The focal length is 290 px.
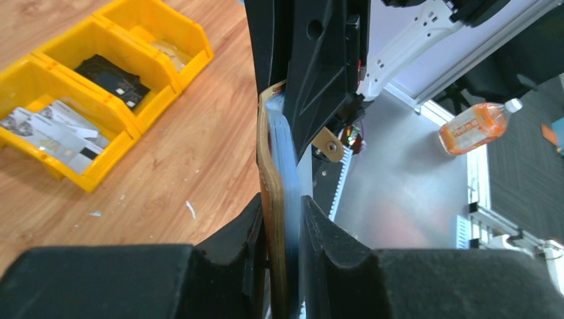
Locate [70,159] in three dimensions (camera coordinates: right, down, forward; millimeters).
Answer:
(-325, -5, 427)

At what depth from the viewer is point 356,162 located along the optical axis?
0.68m

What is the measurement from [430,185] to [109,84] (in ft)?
2.50

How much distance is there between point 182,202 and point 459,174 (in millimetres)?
761

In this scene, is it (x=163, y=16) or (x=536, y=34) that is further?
(x=536, y=34)

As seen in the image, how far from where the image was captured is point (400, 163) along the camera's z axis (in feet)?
2.44

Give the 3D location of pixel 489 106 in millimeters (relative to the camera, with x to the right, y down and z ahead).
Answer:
(530, -148, 742)

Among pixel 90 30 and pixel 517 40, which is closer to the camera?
pixel 90 30

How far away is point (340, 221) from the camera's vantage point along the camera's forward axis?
59.2 cm

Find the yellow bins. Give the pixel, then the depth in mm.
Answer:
[113, 163], 438 mm

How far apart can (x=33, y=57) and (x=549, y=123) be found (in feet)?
14.93

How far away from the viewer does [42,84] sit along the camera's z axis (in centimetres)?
44.3

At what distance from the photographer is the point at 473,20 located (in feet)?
1.38

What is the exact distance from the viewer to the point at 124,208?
0.45m

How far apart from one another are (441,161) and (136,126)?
30.60 inches

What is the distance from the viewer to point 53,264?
0.108 feet

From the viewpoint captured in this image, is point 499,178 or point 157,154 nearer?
point 157,154

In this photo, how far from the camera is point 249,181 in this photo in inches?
21.69
